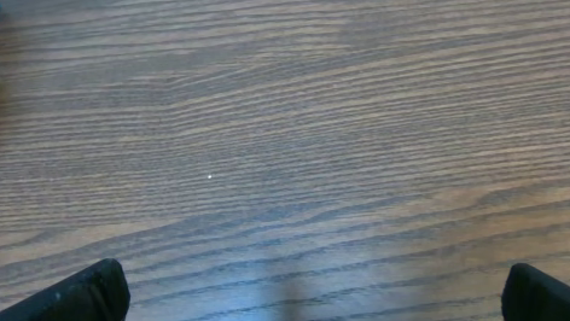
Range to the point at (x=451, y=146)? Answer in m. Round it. 0.20 m.
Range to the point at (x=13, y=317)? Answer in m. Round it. 0.07 m.
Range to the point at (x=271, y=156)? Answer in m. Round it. 0.21 m.
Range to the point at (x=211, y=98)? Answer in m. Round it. 0.24 m.
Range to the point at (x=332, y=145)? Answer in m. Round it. 0.21 m.
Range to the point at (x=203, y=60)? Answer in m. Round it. 0.25 m.
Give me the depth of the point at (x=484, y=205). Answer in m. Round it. 0.18 m.
